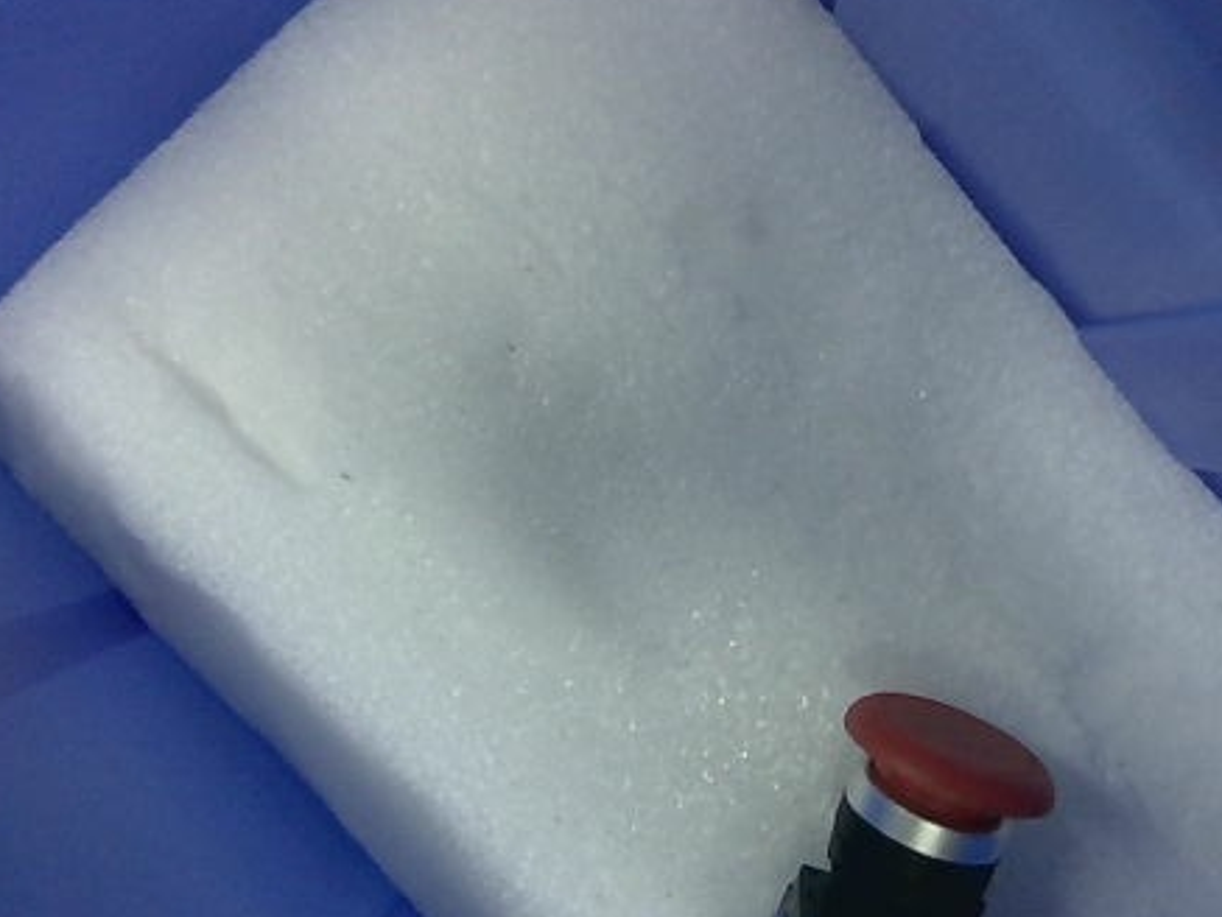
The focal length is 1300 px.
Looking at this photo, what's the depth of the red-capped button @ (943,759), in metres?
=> 0.217 m
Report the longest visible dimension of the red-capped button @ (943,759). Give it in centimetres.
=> 3.7 cm
